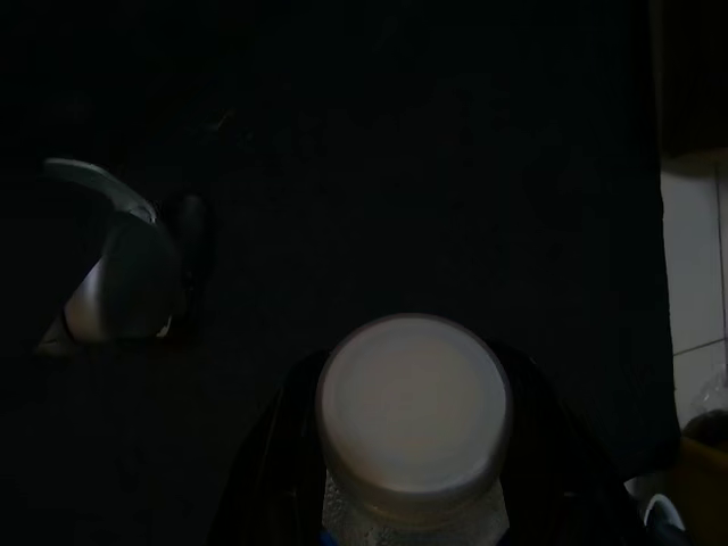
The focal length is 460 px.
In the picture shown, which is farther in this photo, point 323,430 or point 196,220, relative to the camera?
point 196,220

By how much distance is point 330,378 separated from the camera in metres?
0.074

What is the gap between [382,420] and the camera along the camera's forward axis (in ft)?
0.230

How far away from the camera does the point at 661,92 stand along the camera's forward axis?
0.749m

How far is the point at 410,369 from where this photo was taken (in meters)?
0.075

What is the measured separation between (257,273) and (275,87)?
9.76 inches

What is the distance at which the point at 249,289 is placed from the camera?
24.92 inches

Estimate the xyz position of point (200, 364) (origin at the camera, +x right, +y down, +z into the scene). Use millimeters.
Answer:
(-219, 138, 631)

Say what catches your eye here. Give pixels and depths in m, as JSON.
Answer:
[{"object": "white-capped bottle", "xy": [412, 411], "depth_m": 0.071}]

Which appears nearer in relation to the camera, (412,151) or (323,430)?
(323,430)

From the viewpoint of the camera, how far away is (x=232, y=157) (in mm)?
605

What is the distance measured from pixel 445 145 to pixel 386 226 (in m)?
0.144

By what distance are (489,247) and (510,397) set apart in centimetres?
64.5

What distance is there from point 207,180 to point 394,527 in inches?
23.31

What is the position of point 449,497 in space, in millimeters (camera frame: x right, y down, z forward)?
(13, 34, 66)

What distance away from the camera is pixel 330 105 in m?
0.619

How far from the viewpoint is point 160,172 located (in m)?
0.590
